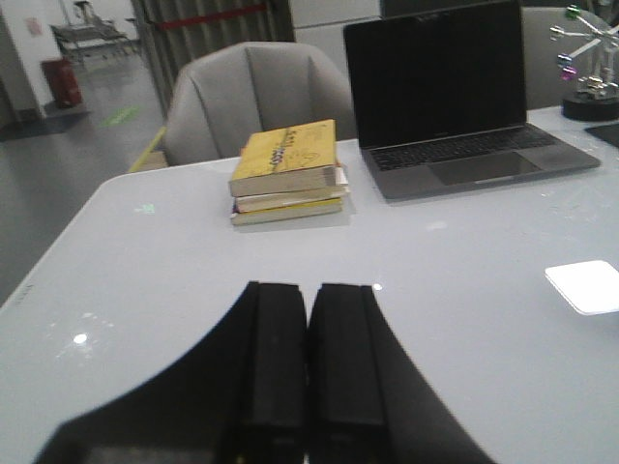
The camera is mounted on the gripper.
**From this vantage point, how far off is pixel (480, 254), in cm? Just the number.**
51.1

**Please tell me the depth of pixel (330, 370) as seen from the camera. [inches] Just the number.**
3.2

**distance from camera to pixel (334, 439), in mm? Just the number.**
71

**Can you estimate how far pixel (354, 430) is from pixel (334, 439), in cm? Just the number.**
0.3

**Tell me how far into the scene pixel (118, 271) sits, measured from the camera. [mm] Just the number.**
587

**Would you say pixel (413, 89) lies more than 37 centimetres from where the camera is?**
yes

